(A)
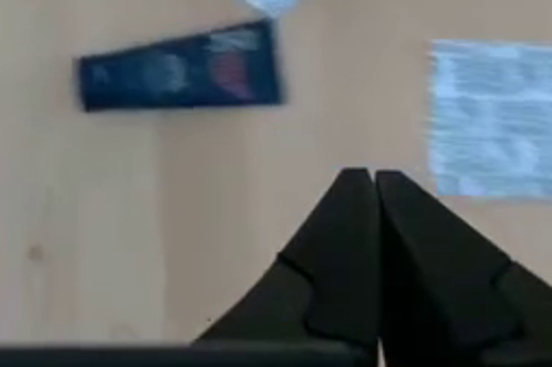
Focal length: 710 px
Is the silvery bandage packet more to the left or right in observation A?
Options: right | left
right
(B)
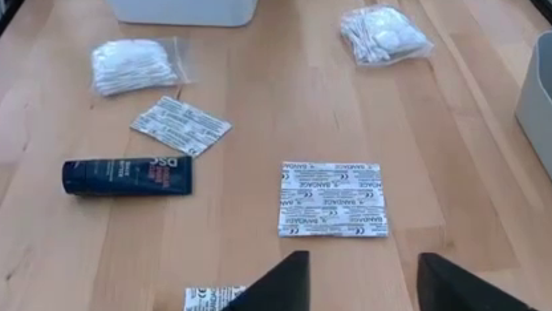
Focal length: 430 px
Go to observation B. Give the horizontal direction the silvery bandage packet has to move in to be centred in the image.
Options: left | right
right
